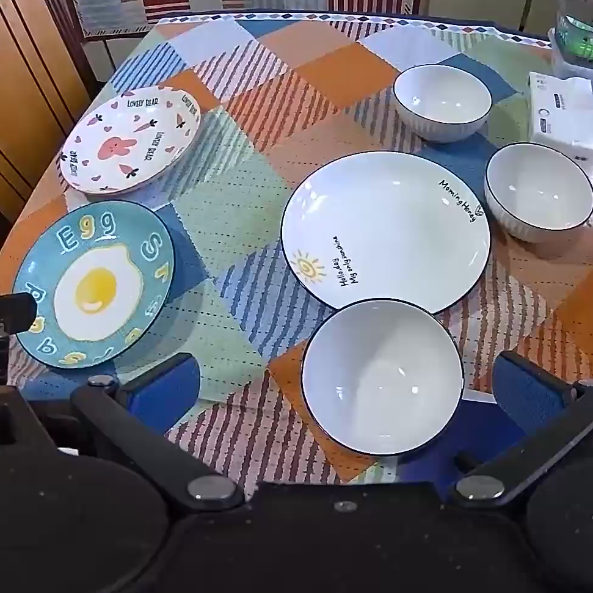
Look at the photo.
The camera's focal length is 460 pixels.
* **the white bowl at (x=382, y=369) width (inches):** 4.7
* **the white bowl at (x=382, y=369) z-depth (inches):** 14.4
* **Distance (the tissue box at (x=565, y=115), the white bowl at (x=382, y=369)) (inches):** 14.7
